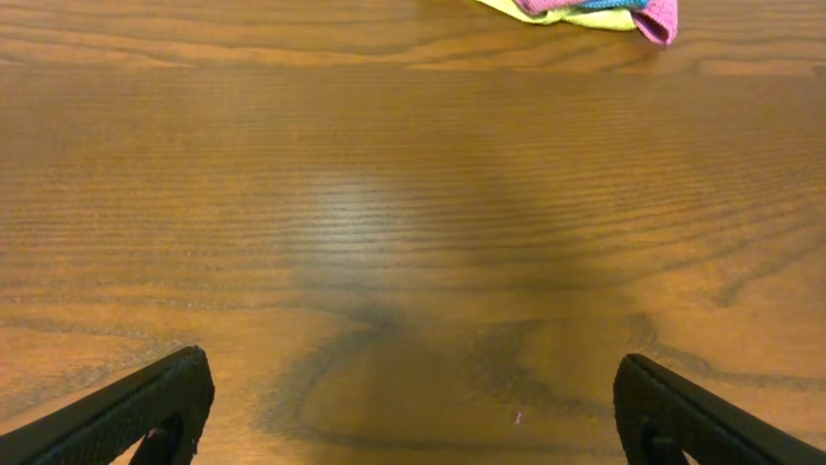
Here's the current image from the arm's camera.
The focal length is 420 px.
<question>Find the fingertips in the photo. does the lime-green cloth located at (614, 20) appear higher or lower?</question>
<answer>Higher.</answer>
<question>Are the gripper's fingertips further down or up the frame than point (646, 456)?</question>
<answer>Up.</answer>
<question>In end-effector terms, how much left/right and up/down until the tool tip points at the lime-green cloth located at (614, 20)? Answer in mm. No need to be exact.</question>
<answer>Right 156 mm, up 86 mm.</answer>
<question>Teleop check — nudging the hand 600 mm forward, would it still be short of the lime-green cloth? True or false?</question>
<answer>False.</answer>
